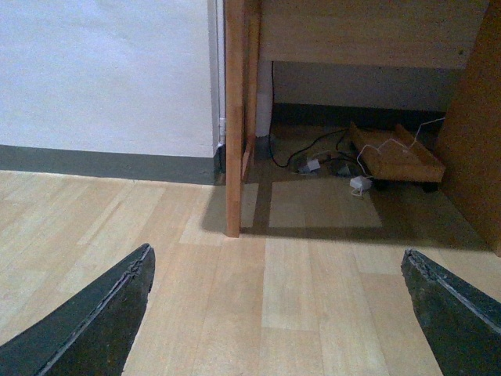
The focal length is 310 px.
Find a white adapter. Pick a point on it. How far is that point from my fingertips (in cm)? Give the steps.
Where the fingertips would meet: pixel (277, 258), depth ≈ 10.2 cm
White adapter: pixel (358, 183), depth ≈ 109.5 cm
Ahead = object depth - fingertip depth = 109.5 - 10.2 = 99.3 cm
Right of the fingertips ≈ 37.3 cm
Down from the fingertips ≈ -5.2 cm
Straight-line distance = √(ahead² + right² + down²) = √(99.3² + 37.3² + (-5.2)²) = 106.2 cm
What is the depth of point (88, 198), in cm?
103.4
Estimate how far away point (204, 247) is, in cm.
84.7
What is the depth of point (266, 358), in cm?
58.3
